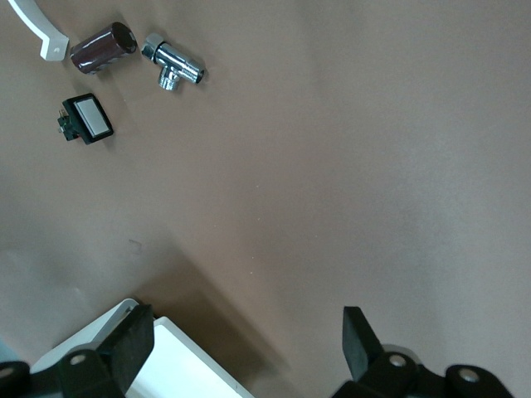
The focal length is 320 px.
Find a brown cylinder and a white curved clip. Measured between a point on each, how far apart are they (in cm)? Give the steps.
Brown cylinder: pixel (113, 43), depth ≈ 29.8 cm
White curved clip: pixel (54, 41), depth ≈ 32.5 cm
Difference in the image plane ≈ 7.5 cm
Depth difference = 32.5 − 29.8 = 2.7 cm
Straight-line distance = √(difference in the image plane² + depth difference²) = √(7.5² + 2.7²) = 8.0 cm
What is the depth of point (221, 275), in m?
0.441
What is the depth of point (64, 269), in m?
0.535
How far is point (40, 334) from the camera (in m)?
0.663
